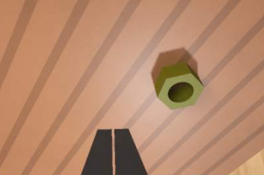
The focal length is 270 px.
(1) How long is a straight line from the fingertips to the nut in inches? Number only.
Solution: 4.8
